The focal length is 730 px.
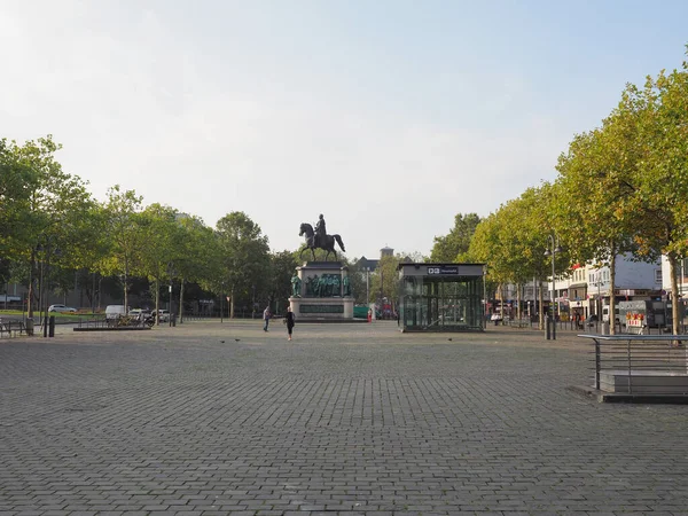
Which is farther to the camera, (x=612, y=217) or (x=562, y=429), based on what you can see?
(x=612, y=217)

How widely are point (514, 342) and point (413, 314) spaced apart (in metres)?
12.2

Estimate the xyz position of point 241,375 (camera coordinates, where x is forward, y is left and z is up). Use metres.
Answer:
(17.17, 2.42, -2.77)

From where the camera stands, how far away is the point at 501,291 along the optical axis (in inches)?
2936

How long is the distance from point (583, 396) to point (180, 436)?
752 cm

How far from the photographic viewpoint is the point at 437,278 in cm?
4438

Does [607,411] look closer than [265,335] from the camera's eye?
Yes

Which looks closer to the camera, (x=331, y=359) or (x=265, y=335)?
(x=331, y=359)

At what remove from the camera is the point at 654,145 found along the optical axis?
2717 centimetres

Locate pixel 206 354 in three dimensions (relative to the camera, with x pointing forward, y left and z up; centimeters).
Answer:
(2447, 459, -325)

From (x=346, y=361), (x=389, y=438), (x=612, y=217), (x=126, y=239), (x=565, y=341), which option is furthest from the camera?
(x=126, y=239)

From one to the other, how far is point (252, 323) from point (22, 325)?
3175 centimetres

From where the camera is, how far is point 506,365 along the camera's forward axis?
66.6 feet

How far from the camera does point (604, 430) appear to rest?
31.4 feet

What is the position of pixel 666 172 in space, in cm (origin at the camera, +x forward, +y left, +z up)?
(2312, -1023, 271)

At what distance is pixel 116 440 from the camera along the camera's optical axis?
8.77m

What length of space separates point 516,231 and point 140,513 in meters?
53.9

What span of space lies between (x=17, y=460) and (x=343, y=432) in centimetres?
380

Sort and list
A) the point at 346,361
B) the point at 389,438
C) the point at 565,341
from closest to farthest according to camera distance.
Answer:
the point at 389,438, the point at 346,361, the point at 565,341

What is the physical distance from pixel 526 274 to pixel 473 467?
178ft

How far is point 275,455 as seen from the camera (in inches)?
310

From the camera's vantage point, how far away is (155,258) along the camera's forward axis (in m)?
65.6

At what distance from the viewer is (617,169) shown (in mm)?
30391
